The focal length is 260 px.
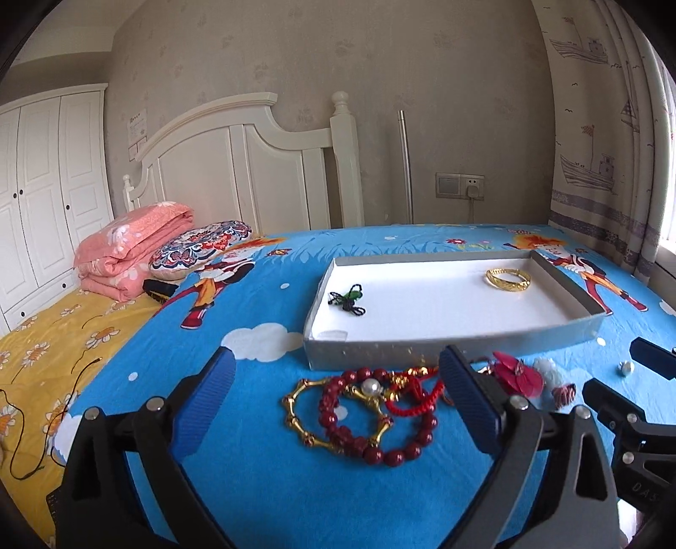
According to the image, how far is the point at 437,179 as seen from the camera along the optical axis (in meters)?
0.818

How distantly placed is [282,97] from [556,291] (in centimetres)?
106.0

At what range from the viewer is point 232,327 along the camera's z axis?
0.892 feet

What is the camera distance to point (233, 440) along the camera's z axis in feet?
0.467

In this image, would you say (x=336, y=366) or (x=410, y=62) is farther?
(x=410, y=62)

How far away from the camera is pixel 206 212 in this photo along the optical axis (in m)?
1.113

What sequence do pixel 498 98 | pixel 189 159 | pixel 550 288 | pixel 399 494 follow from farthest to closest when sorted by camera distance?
pixel 189 159 → pixel 498 98 → pixel 550 288 → pixel 399 494

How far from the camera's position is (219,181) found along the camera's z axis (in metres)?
1.025

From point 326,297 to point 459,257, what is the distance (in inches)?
7.32

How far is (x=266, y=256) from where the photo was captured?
467 mm

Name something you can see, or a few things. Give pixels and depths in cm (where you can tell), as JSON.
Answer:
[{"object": "patterned pillow", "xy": [199, 249], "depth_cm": 67.4}, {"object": "folded pink quilt", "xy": [131, 249], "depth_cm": 79.1}, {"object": "red cord bracelet", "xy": [418, 393]}, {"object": "white headboard", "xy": [237, 169], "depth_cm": 97.6}, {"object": "gold bangle", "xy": [507, 279]}, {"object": "red bead bracelet", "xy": [380, 427]}]

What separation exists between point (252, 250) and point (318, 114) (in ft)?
2.148

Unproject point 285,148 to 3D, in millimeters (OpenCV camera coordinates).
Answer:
(-197, -470, 883)

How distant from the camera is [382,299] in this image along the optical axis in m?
0.289

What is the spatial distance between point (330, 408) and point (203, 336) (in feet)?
0.604

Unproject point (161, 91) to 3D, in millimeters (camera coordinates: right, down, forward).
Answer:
(-1017, -1065, 966)

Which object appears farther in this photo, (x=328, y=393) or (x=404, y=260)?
(x=404, y=260)

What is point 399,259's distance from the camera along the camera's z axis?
1.099ft
